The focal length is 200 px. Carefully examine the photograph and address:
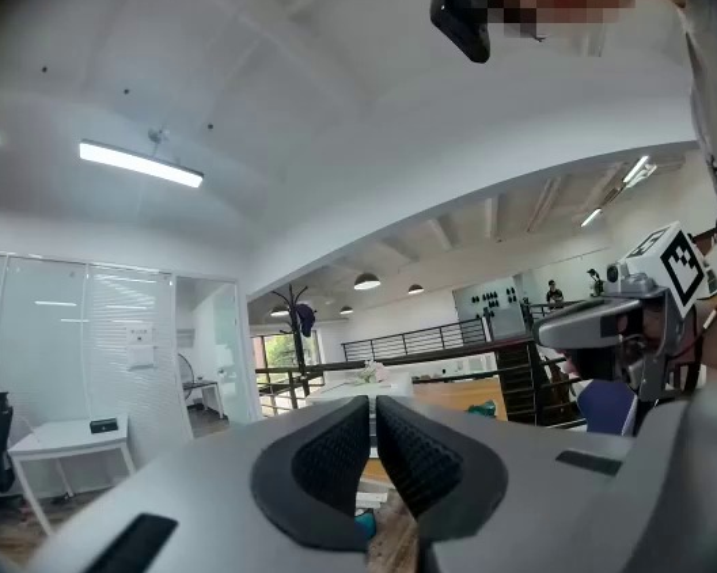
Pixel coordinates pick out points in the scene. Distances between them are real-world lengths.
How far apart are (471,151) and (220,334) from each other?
4282 mm

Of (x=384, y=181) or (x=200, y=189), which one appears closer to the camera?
(x=384, y=181)

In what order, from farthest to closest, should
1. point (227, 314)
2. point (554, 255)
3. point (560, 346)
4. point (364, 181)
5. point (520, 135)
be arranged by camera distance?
point (554, 255) > point (227, 314) > point (364, 181) > point (520, 135) > point (560, 346)

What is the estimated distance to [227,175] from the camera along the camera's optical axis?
247.0 centimetres

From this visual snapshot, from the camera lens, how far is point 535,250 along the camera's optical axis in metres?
4.919

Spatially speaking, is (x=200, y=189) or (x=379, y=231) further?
(x=200, y=189)

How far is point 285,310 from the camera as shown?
18.373 ft

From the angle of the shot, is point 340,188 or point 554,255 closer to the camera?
point 340,188

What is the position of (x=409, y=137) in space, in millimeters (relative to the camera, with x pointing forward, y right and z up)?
(1793, 495, 1522)

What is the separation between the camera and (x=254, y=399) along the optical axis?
105.24 inches

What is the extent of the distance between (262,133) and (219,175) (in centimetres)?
86.3

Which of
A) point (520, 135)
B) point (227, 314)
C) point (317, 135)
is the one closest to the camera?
point (520, 135)

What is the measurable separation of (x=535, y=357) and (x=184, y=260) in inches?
155.47

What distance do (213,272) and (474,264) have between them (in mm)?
6611

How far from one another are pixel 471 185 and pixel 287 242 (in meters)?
2.273

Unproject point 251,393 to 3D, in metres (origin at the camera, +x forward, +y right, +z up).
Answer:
(2.679, -1.613, -1.575)

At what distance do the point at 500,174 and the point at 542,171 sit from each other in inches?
13.73

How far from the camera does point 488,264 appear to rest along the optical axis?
5650mm

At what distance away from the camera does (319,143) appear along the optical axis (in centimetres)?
245.7

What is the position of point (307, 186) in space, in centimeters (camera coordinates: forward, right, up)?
(259.4, -69.4, 134.5)

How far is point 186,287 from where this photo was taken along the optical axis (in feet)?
8.583

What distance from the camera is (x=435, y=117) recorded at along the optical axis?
1648 millimetres

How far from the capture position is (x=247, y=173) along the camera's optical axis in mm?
2575
